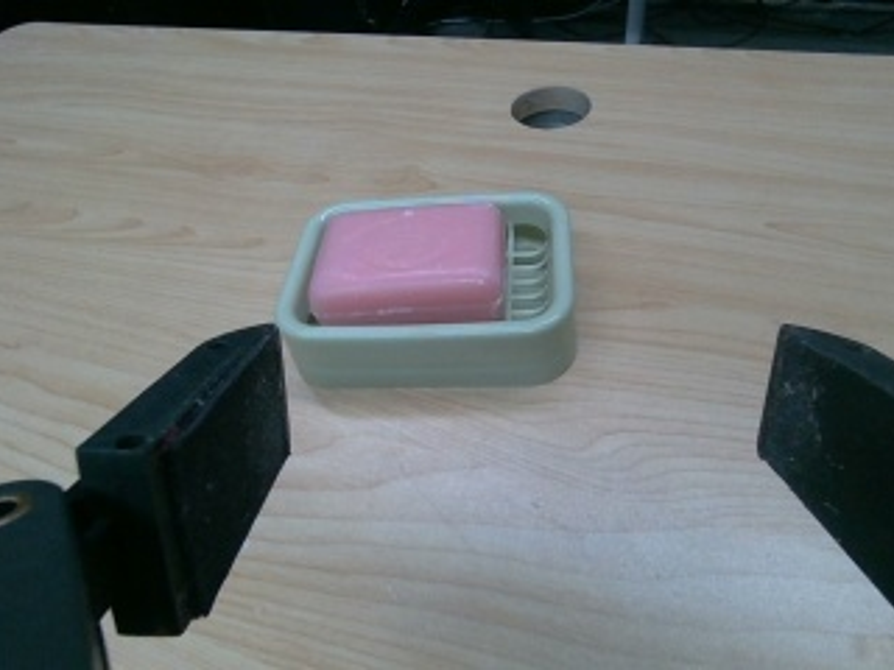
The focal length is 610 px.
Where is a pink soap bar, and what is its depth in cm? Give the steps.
Location: (406, 261)
Edges: (313, 267), (503, 262)
Apparent size = √((503 - 313)² + (267 - 262)²) = 190 px
True size ≈ 7.7 cm
Distance from the camera = focal length × true size / apparent size = 610 × 7.7 / 190 = 24.7 cm
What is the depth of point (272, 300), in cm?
30.0
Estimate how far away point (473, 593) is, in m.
0.20
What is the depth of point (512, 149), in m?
0.36
